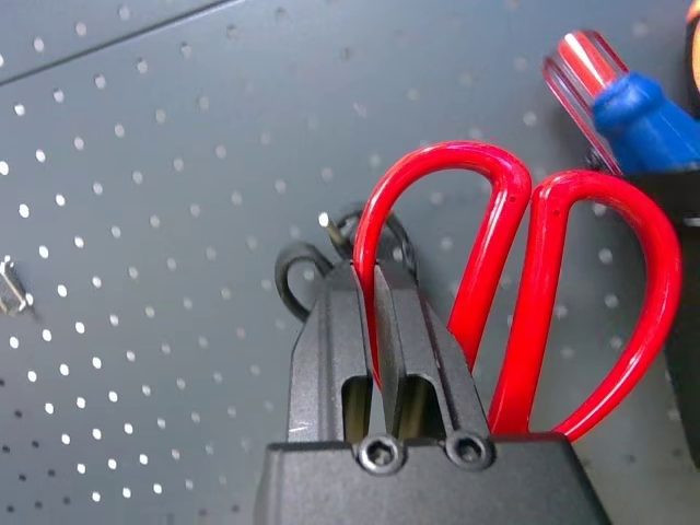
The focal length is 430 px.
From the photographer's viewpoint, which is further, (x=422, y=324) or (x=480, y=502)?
(x=422, y=324)

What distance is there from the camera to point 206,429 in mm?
259

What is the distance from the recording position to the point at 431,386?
7.8 cm

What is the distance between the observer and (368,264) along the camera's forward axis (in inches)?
4.77

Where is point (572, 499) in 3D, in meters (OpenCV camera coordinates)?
(0.030, 0.031, 0.057)

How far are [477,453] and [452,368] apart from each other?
21mm

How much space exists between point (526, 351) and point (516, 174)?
0.044 metres

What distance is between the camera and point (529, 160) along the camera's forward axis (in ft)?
0.629

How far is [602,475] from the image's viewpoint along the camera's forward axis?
0.224 meters

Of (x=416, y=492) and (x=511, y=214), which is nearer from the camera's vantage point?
(x=416, y=492)

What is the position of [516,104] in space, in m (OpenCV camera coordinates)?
(0.073, -0.070, 0.187)

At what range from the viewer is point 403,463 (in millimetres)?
60

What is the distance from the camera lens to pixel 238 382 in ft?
0.812

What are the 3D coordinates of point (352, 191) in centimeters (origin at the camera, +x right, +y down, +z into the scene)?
(0.1, -3.5, 20.8)

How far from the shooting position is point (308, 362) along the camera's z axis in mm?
84

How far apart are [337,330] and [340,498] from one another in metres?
0.039

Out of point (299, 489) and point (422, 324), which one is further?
point (422, 324)

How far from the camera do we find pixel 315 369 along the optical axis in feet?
0.270

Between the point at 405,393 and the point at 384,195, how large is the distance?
0.191 feet

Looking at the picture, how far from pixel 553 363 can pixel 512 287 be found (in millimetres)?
47

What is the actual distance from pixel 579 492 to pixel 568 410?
19.0 cm
